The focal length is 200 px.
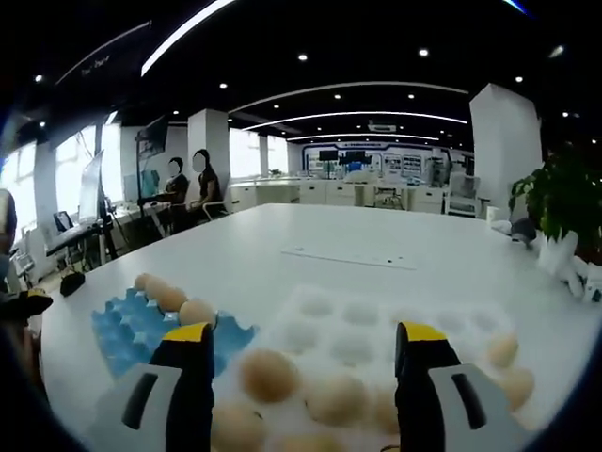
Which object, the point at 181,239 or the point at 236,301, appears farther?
the point at 181,239

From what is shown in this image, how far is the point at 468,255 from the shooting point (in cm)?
37.0

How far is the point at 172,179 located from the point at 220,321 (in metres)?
2.835

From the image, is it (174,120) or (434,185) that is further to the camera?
(174,120)

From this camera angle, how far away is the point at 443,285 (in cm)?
27.6

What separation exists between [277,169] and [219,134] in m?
2.335

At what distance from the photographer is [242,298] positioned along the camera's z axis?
0.286 metres

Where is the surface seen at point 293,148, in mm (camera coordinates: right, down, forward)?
(-373, -2834, 6178)

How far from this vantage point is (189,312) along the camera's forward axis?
0.562 ft

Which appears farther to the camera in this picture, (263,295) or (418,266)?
(418,266)

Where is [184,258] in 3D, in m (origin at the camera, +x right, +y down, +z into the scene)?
(-0.297, 0.062, 0.429)

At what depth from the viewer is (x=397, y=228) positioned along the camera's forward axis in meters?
0.597

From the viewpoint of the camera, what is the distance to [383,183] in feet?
8.887

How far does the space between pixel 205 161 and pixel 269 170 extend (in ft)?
13.082

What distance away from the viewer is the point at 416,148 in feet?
17.405

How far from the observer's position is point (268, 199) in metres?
3.422

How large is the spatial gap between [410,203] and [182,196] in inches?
125.80
